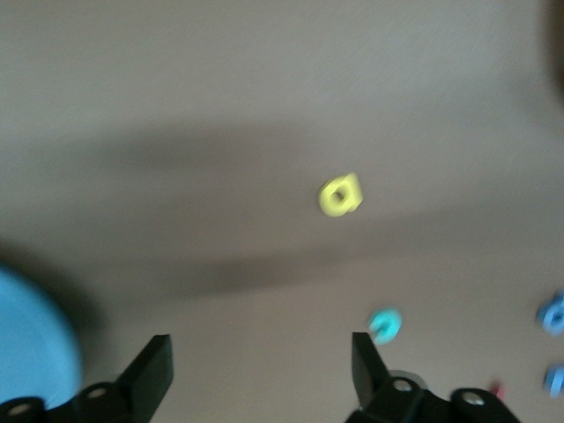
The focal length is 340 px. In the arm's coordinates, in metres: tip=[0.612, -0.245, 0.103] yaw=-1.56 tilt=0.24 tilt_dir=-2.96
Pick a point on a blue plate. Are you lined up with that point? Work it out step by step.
Blue plate: at (40, 350)
Where the gripper would land: (265, 250)
Gap right in the picture ≈ -0.188 m
Gap up in the picture ≈ -0.080 m
Picture right, in the arm's axes = (cos(yaw), sin(yaw)) = (cos(-1.56), sin(-1.56)) = (0.011, -1.000)
Picture up, in the arm's axes = (-sin(yaw), cos(yaw)) = (1.000, 0.011)
Move = gap right * picture right + gap up * picture up = -0.188 * (0.011, -1.000) + (-0.080) * (1.000, 0.011) = (-0.082, 0.187) m
Goal = tip + move = (0.612, -0.245) + (-0.082, 0.187) = (0.530, -0.058) m
Length of the move = sqrt((-0.082)^2 + 0.187^2) = 0.204 m
Lined up (within 0.02 m)? 0.204 >= 0.02, so no
